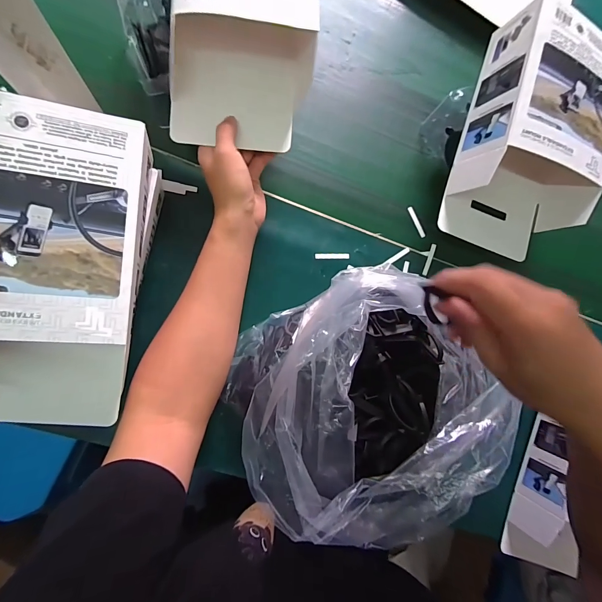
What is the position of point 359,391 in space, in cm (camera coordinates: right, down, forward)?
(6.4, 9.9, 36.8)

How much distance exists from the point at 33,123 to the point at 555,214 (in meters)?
0.53

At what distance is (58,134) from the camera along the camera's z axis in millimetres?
244

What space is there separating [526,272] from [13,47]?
784 mm

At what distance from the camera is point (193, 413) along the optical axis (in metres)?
0.33

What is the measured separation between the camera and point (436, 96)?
47.7cm

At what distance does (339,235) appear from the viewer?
0.44 m

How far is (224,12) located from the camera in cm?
30.7

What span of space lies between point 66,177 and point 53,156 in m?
0.02

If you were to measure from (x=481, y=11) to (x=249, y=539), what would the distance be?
0.74 meters

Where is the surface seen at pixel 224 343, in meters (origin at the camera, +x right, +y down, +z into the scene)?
(-0.082, 0.046, 0.355)

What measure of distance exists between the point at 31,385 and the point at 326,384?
294 millimetres

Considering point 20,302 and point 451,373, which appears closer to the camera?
point 20,302

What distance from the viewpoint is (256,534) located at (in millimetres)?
299

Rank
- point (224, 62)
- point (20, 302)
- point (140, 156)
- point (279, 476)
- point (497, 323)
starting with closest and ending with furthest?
point (497, 323)
point (20, 302)
point (140, 156)
point (279, 476)
point (224, 62)

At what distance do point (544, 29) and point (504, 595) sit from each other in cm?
104.8

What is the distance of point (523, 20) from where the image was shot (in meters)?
0.37

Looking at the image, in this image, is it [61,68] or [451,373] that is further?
[451,373]

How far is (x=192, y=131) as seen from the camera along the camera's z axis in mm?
362

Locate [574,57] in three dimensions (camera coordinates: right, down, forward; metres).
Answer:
(0.296, -0.263, 0.360)

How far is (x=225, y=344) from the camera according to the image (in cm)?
35.8

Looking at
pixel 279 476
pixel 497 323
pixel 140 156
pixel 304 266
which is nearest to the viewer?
pixel 497 323

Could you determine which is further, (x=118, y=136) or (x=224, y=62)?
(x=224, y=62)
